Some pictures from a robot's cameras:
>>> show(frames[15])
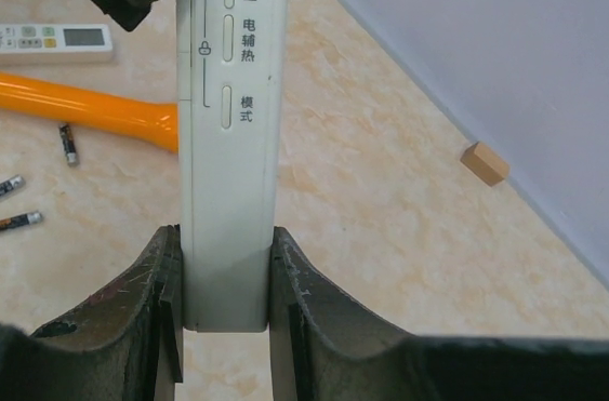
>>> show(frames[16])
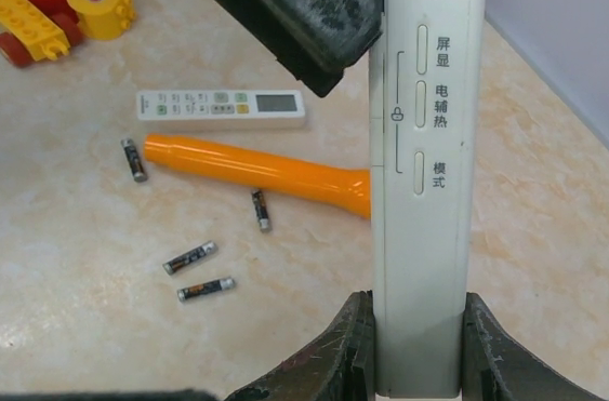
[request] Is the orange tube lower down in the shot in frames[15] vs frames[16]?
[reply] no
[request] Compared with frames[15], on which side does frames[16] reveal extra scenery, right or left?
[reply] left
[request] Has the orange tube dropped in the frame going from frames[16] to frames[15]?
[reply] no
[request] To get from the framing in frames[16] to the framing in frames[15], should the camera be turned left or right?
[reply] right
